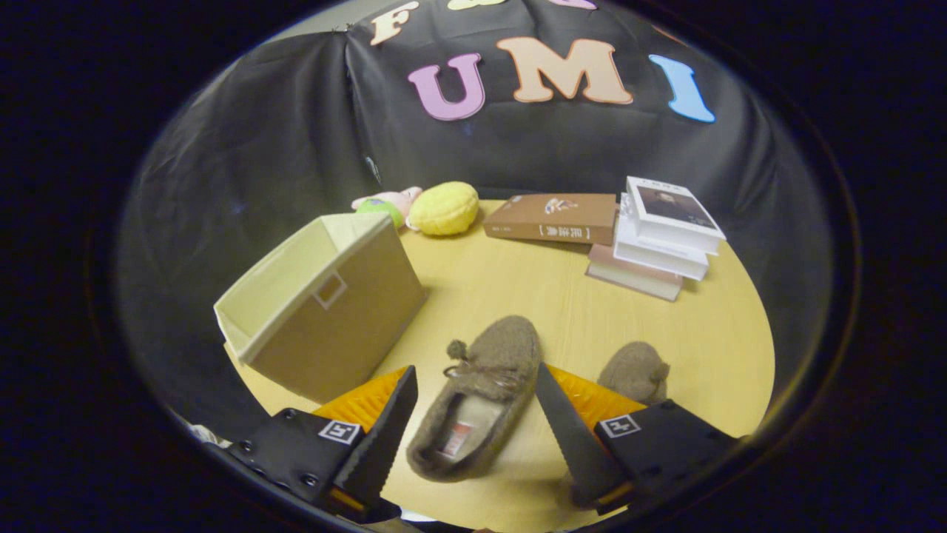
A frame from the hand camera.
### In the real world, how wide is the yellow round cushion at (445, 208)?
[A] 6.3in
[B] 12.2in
A

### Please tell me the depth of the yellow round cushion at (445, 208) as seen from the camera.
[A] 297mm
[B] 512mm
B

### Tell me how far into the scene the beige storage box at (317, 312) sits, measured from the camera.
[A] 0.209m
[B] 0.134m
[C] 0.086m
A

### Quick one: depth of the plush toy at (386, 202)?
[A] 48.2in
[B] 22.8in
B

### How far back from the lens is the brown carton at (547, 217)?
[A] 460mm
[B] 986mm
A

